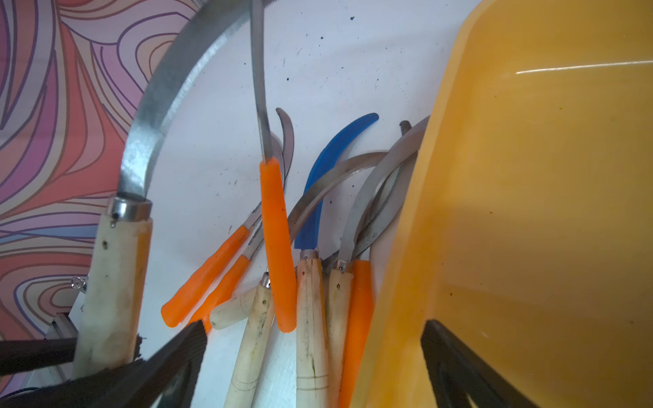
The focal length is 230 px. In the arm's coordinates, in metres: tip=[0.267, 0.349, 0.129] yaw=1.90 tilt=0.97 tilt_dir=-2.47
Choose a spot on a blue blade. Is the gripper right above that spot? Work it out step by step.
Blue blade: at (335, 151)
Spot straight below the gripper: (377, 325)
Offset right in the picture ≈ -0.028 m
Offset up in the picture ≈ 0.162 m
Picture right, in the arm's axes = (cos(yaw), sin(yaw)) = (cos(1.90), sin(1.90)) = (-0.323, 0.946)
Picture up, in the arm's axes = (-sin(yaw), cos(yaw)) = (-0.946, -0.323)
Move = offset right × picture right + offset up × picture up = -0.028 × (-0.323, 0.946) + 0.162 × (-0.946, -0.323) = (-0.144, -0.079) m
Target = tip + move = (0.267, 0.349) + (-0.144, -0.079) = (0.123, 0.270) m
Distance to move = √((-0.144)² + (-0.079)²) = 0.164 m
Lined up (within 0.02 m)? 0.164 ≥ 0.02, so no
